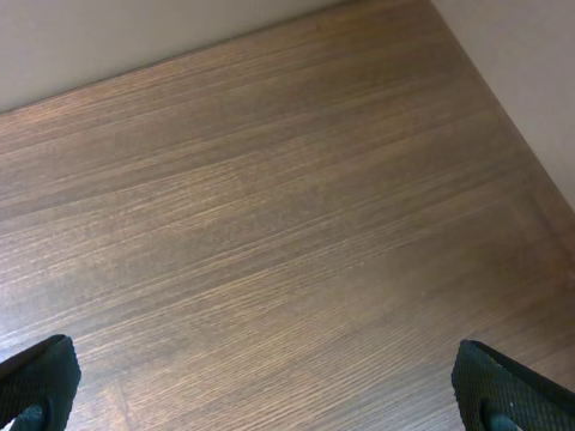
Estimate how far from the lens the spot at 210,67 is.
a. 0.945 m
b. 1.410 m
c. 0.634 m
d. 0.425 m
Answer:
d
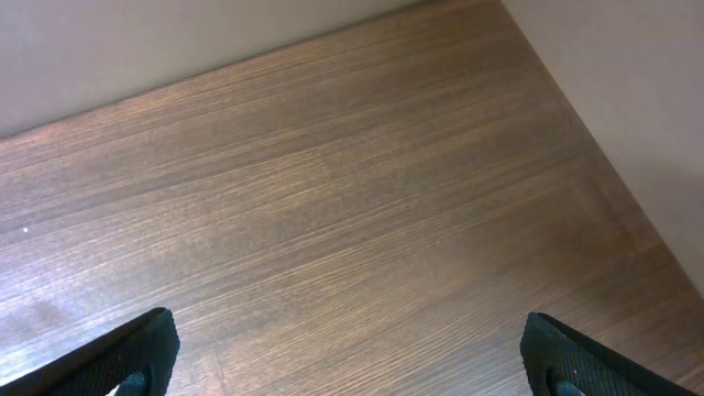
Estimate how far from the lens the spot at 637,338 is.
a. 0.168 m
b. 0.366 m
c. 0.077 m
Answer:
b
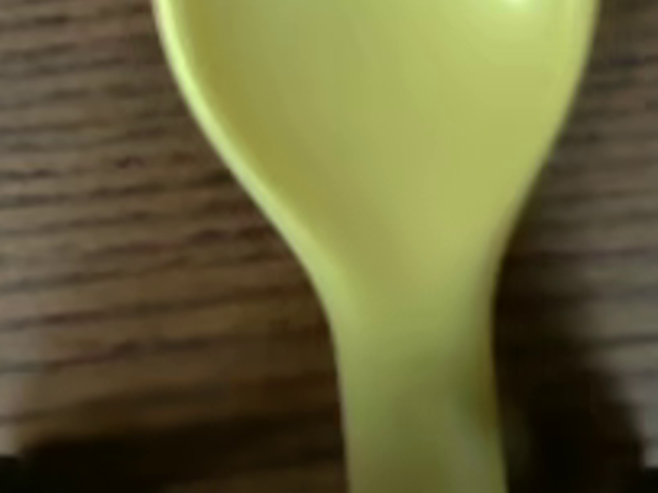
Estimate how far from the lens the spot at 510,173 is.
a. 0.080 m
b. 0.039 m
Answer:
a
